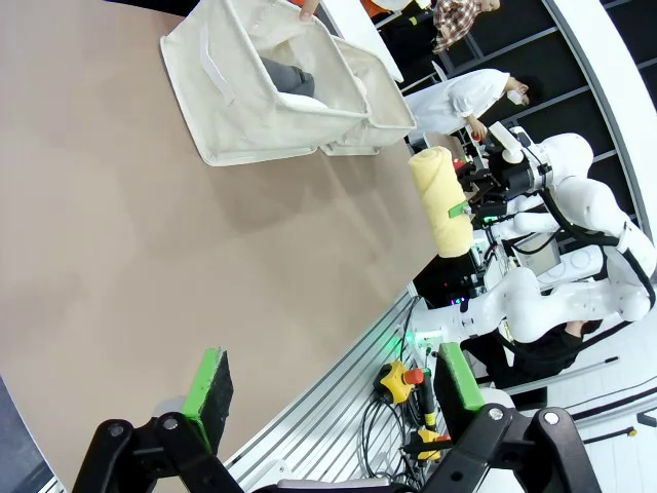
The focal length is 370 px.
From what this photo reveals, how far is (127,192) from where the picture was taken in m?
0.343

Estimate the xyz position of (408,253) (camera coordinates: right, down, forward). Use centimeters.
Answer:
(19.5, 0.2, 87.7)

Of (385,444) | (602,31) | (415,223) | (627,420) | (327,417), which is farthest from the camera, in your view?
(602,31)

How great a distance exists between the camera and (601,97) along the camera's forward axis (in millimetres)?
2943

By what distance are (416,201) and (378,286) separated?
1.440 feet

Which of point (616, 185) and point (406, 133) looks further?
point (616, 185)

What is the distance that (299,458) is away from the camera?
0.579m

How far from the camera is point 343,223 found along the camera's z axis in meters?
0.673

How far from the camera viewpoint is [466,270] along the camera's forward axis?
2.061 m

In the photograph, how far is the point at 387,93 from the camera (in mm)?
866

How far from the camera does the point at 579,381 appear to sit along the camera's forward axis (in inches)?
106.72

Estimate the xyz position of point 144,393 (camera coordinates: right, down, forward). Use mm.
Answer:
(-165, 127, 291)

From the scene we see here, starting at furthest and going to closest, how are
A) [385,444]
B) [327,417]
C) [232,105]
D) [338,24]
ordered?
[338,24] > [385,444] > [327,417] > [232,105]

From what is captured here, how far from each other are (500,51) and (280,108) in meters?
4.259

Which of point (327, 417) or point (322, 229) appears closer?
point (322, 229)

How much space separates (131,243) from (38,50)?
0.255 meters

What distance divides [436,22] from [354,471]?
3.250 meters

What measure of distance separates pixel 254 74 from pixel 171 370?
0.322 metres

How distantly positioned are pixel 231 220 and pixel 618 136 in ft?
14.053

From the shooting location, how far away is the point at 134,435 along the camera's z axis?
89mm

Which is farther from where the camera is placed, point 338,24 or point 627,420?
point 627,420

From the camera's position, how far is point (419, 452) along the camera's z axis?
0.831 metres

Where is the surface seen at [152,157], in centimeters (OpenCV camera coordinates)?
(-19.8, -10.7, 38.2)
